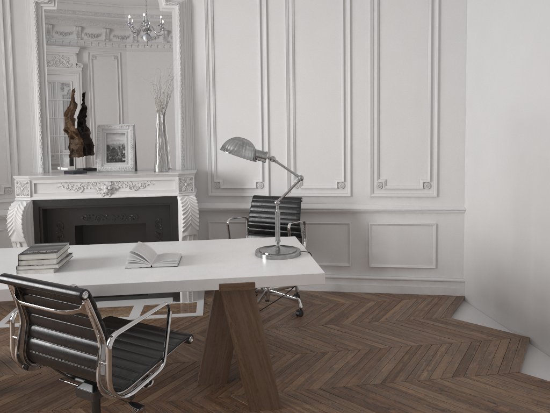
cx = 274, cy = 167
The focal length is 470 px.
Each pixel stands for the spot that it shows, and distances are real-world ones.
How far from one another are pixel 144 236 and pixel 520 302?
3205 millimetres

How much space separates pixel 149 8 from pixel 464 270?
3.71m

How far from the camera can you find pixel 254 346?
2481mm

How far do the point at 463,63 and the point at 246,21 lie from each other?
1965 millimetres

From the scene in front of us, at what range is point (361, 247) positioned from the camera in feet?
14.3

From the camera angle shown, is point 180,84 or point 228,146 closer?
point 228,146

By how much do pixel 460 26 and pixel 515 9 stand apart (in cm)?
70

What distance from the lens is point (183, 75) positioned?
4427 millimetres

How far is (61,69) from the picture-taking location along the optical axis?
4299 millimetres

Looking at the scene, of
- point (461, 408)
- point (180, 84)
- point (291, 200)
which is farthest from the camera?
point (180, 84)

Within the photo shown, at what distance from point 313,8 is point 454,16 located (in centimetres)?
122

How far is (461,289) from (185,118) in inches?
116

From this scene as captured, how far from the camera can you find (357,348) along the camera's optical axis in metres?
3.23

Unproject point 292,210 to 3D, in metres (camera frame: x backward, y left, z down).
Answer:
(-4.04, -0.15, 0.36)

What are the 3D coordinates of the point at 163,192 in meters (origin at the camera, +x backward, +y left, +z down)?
(-4.11, 0.97, 0.21)

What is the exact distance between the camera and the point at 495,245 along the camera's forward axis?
12.3ft

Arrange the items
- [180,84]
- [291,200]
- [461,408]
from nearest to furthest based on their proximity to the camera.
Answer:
[461,408] → [291,200] → [180,84]

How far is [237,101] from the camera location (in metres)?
4.45

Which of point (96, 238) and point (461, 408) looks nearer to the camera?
point (461, 408)

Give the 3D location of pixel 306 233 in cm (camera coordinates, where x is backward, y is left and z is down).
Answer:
(-443, -30, 61)

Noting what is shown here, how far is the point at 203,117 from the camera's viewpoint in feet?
14.8

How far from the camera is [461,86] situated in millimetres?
4145

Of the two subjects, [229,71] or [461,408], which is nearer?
[461,408]
